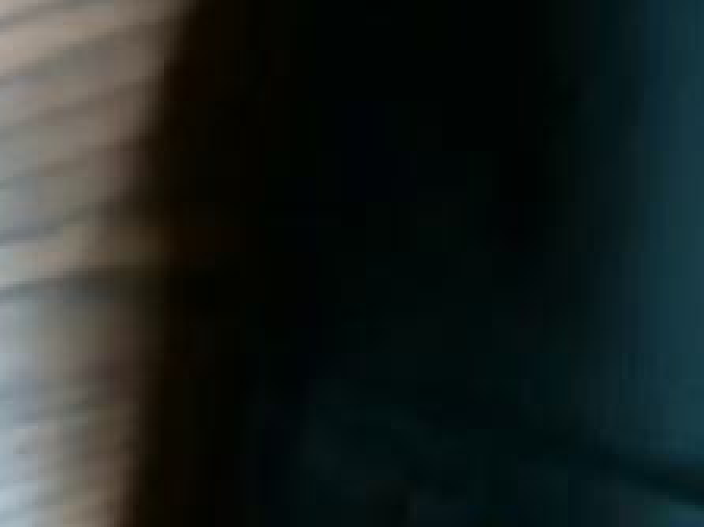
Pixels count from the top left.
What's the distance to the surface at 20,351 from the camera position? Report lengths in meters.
Approx. 0.123 meters
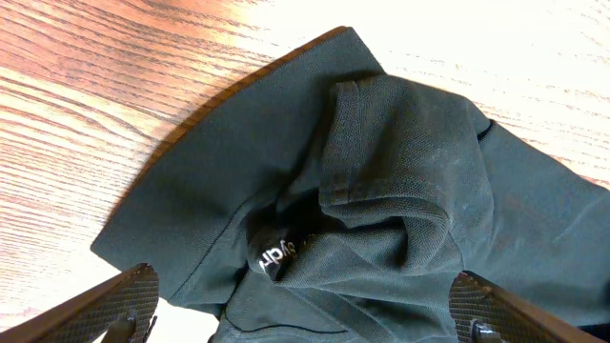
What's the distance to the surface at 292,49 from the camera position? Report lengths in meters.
Approx. 0.153 meters
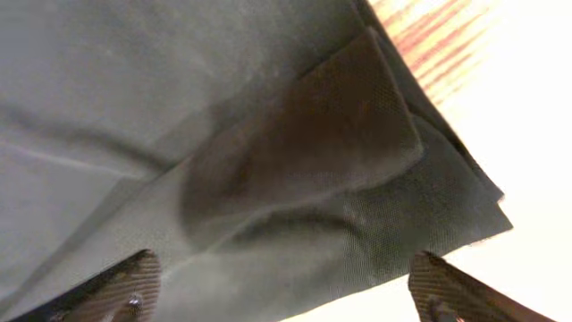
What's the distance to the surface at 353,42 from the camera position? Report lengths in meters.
Approx. 0.112 meters
